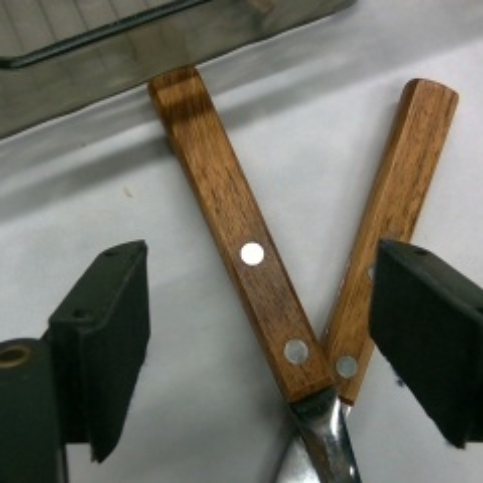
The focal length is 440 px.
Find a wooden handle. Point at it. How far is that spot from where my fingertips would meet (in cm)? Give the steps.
Where the fingertips would meet: pixel (262, 270), depth: about 11.4 cm
Wooden handle: pixel (200, 143), depth: about 12.3 cm
Forward = object depth - fingertip depth = 12.3 - 11.4 = 0.9 cm
Right of the fingertips: about -1.7 cm
Down from the fingertips: about -3.5 cm
Distance = sqrt(forward^2 + right^2 + down^2) = sqrt(0.9^2 + (-1.7)^2 + (-3.5)^2) = 4.0 cm
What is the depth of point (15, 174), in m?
0.13
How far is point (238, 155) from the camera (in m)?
0.14
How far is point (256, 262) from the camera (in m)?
0.12
